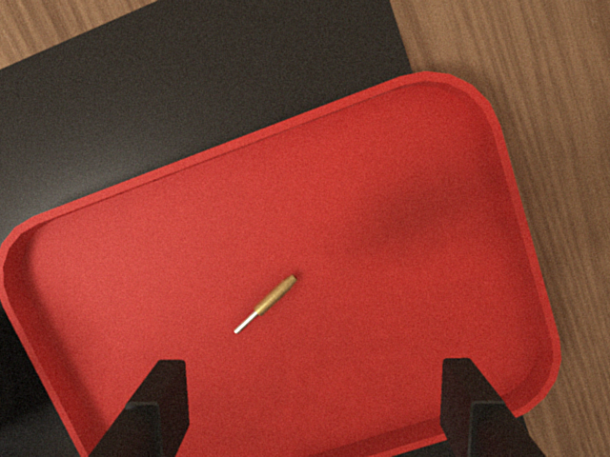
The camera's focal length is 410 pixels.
<question>depth of the tray near x=361, y=308
[mm] No need to be exact.</question>
<answer>230</answer>
<question>what depth is the plug near x=268, y=301 at
[mm] No need to be exact.</question>
<answer>223</answer>
<question>What's the depth of the spot at pixel x=327, y=393 in this frame, in mm? No need to be exact.</question>
<answer>240</answer>
<question>Check: the spot at pixel x=393, y=241 nearer than 560 millimeters to camera? Write 1 for yes and 0 for no.</question>
<answer>1</answer>
<question>Distance of the plug near x=268, y=301 relative to the tray near x=361, y=308, in mm? No need to be exact.</question>
<answer>52</answer>
<question>Depth of the spot at pixel x=336, y=436 from the viewer, in mm? No need to be exact.</question>
<answer>245</answer>
